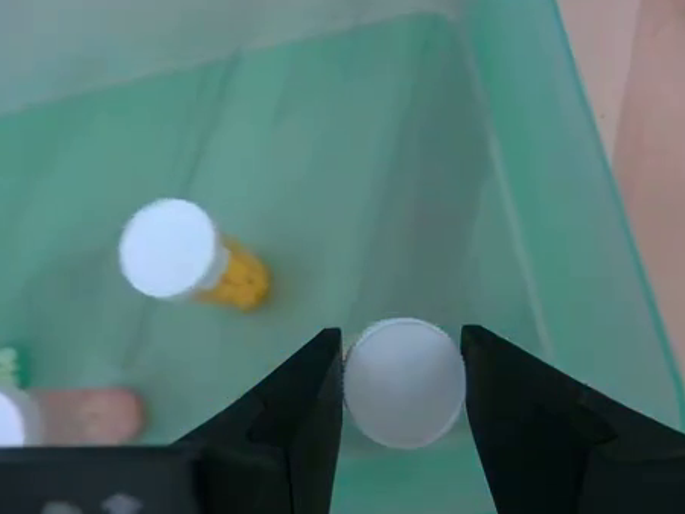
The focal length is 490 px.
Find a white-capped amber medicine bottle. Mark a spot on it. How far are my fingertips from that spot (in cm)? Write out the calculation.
Where the fingertips would meet: at (400, 349), depth ≈ 11.0 cm
White-capped amber medicine bottle: at (399, 387), depth ≈ 9.7 cm
Ahead = object depth - fingertip depth = 9.7 - 11.0 = -1.3 cm
Right of the fingertips ≈ -0.1 cm
Down from the fingertips ≈ 0.5 cm
Distance = √(ahead² + right² + down²) = √((-1.3)² + (-0.1)² + 0.5²) = 1.4 cm
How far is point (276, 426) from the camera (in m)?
0.063
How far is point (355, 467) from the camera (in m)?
0.169
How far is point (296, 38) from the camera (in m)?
0.206
